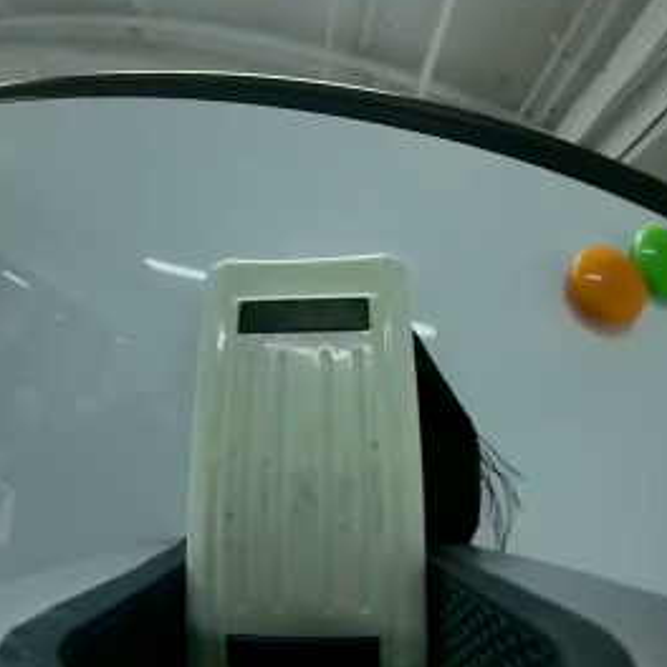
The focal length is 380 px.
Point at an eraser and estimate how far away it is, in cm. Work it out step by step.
Pixel: (299, 473)
Endpoints: (190, 488), (420, 488)
Apparent size = 420 − 190 = 230 px
True size ≈ 5.2 cm
Distance = focal length × true size ÷ apparent size = 380 × 5.2 ÷ 230 = 8.6 cm
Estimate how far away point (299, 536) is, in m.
0.080
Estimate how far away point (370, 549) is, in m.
0.079
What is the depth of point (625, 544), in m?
0.096
